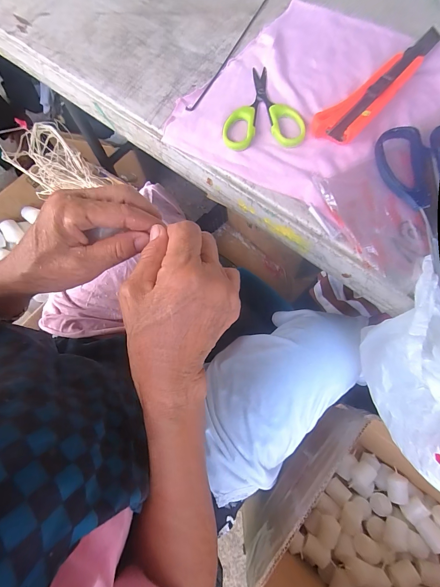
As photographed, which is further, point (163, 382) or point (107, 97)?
point (107, 97)

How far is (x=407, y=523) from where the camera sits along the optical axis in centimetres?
54.0

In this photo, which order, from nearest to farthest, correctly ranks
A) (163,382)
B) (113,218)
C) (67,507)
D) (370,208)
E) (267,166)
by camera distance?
(67,507) → (163,382) → (113,218) → (370,208) → (267,166)

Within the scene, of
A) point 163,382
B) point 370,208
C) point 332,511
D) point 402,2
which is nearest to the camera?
point 163,382

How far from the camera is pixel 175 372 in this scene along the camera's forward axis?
6.98 inches

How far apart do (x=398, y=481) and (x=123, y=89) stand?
814 millimetres

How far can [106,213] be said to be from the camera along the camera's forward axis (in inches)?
7.83

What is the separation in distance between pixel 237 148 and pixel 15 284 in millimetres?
223

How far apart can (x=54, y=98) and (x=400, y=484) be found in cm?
156.1

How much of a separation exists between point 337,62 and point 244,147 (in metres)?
0.15

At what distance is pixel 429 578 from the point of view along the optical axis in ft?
1.66

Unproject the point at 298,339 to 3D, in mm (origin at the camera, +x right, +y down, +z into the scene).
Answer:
(98, 58, 341)

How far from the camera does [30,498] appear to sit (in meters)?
0.12

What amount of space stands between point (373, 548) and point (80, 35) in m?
0.97

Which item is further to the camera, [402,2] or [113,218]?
[402,2]

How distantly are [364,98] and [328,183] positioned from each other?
0.10m

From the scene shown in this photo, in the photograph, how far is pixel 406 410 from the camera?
241 mm

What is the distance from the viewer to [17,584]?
103mm

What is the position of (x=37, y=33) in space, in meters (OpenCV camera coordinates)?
(-0.243, -0.345, 0.367)

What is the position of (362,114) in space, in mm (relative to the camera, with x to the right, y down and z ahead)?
(129, -162, 250)

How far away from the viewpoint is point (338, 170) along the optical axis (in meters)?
0.25

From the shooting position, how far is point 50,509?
122mm

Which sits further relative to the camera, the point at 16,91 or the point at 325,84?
the point at 16,91
